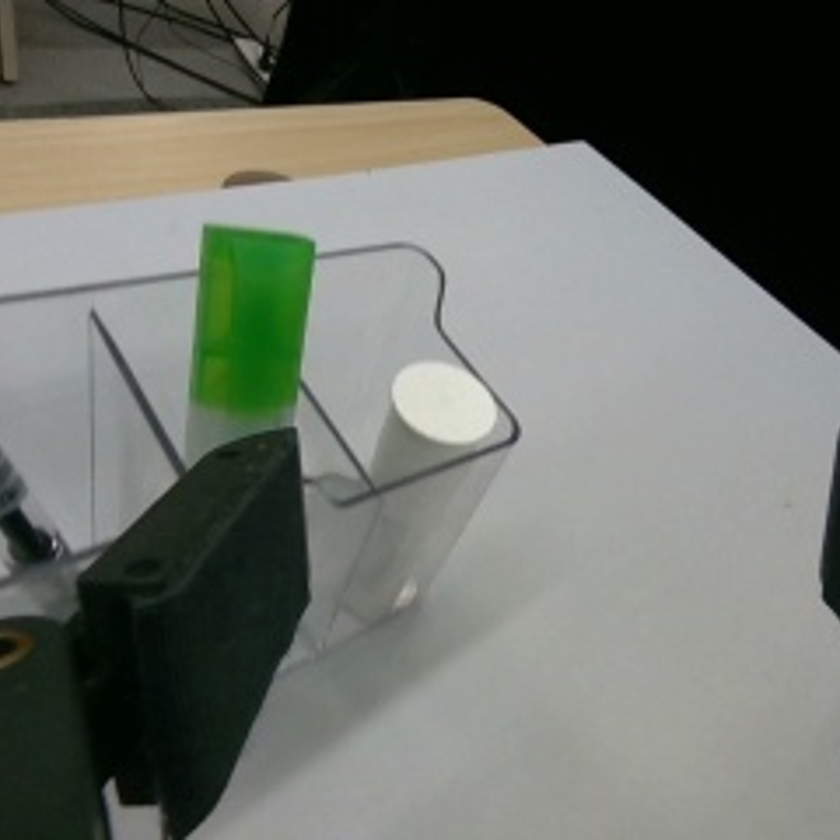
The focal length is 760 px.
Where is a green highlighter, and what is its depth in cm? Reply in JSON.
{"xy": [257, 264], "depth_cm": 16.6}
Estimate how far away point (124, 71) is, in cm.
156.2
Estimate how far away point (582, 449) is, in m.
0.332
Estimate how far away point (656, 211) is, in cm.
52.0
